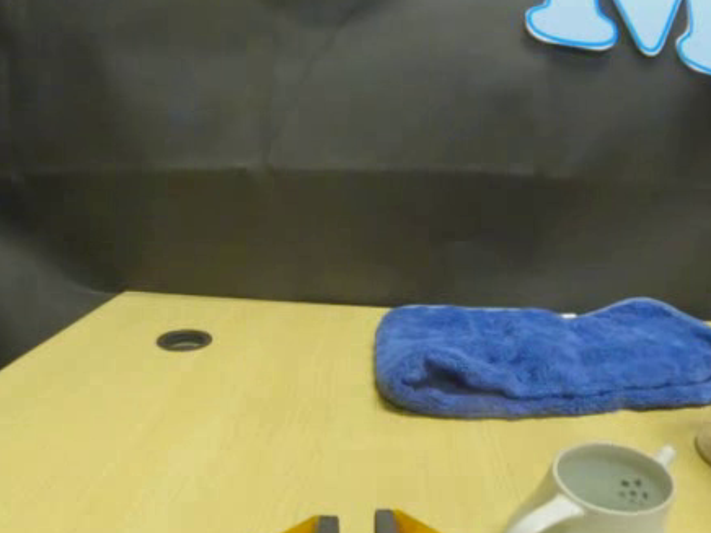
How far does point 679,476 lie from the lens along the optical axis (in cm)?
29.8

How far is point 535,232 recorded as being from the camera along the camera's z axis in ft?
2.09

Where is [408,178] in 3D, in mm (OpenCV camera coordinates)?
(64, -121, 618)

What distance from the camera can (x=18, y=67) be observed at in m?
0.54

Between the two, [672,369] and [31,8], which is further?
[31,8]

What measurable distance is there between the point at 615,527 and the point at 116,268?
2.142 feet

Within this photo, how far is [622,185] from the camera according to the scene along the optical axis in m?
0.62

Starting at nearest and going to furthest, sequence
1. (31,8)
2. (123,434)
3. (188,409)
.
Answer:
(123,434) → (188,409) → (31,8)

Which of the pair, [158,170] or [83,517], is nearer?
[83,517]

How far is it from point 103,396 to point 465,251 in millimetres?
458

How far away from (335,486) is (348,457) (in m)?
0.04

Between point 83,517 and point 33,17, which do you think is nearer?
point 83,517

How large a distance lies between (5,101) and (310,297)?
1.695 ft

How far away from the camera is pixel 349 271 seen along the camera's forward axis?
65.5 centimetres

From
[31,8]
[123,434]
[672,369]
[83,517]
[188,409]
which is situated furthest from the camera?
[31,8]

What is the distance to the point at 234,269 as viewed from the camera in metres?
0.66

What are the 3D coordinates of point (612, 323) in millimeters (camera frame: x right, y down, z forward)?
(285, 69, 526)

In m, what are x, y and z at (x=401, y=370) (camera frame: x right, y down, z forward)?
(0.037, 0.094, 0.405)

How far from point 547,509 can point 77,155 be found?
0.65m

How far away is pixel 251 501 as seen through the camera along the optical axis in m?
0.28

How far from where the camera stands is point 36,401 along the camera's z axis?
1.183ft

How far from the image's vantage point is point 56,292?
2.103 ft

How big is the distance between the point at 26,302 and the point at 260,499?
0.55 m
